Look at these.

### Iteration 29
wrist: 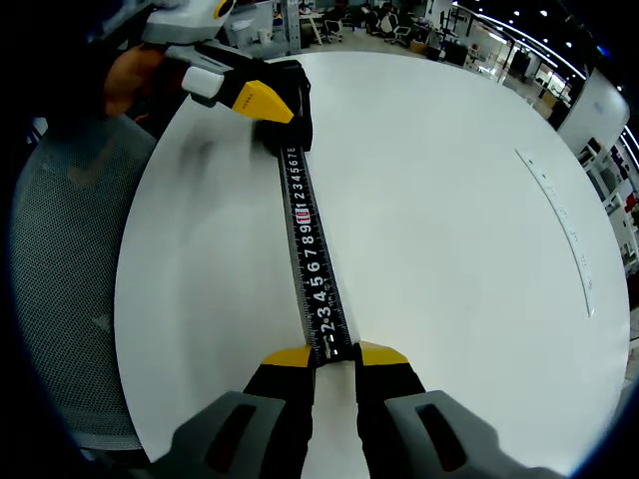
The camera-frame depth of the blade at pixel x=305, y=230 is 14.6 cm.
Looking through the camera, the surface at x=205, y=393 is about 10.6 cm away.

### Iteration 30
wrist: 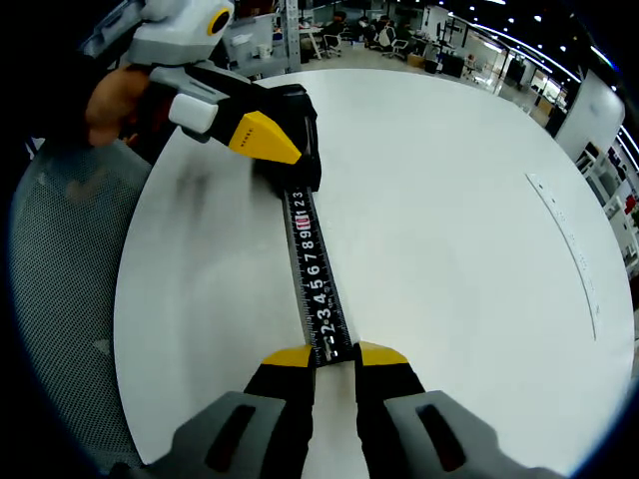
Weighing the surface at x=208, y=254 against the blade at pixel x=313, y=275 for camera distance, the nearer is the blade at pixel x=313, y=275.
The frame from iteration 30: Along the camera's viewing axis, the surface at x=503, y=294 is 13.5 cm out.

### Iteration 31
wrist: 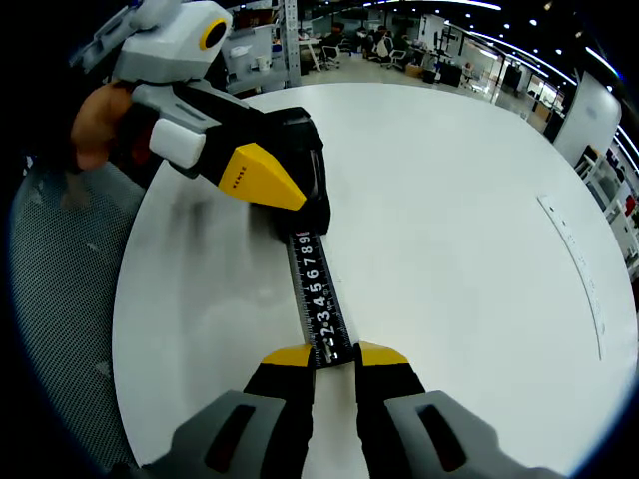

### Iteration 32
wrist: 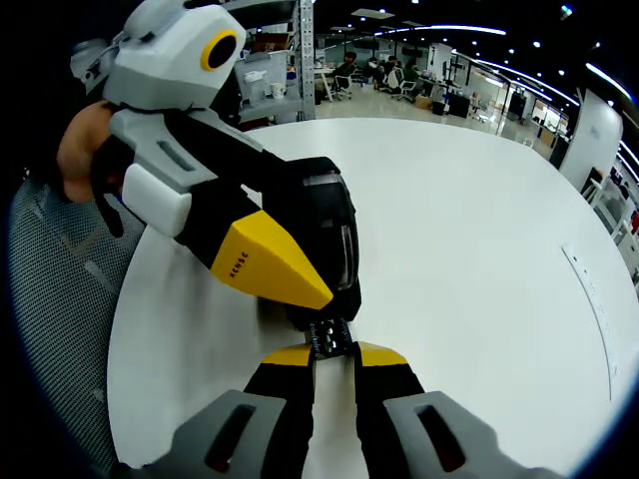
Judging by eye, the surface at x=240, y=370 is 11.1 cm from the camera.
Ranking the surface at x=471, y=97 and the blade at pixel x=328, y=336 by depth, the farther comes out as the surface at x=471, y=97.
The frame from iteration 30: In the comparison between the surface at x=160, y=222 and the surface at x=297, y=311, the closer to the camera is the surface at x=297, y=311.
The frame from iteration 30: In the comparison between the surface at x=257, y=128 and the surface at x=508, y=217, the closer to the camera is the surface at x=257, y=128.
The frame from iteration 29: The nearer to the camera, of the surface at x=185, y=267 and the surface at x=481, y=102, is the surface at x=185, y=267.
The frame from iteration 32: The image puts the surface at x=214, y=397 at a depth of 9.6 cm.
